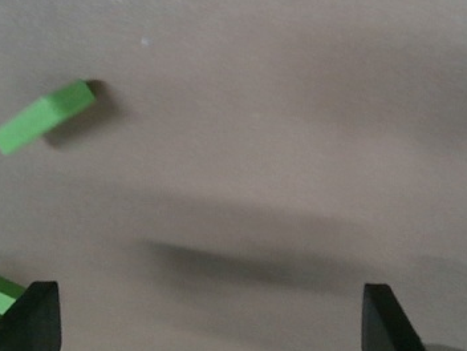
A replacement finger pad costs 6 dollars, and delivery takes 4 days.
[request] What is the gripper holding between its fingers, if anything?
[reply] The gripper is open and has nothing between its fingers.
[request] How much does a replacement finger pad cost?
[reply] 6 dollars
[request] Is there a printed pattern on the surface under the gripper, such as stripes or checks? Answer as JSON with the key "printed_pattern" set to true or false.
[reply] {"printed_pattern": false}
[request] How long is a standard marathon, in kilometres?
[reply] About 42.2 kilometres
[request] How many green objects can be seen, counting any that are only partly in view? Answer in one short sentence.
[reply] Two green objects can be seen.
[request] How far would my fingertips travel in a straight line to get to the green bar @ x=43, y=118 in inches? Round it. Digits only.
[reply] 3
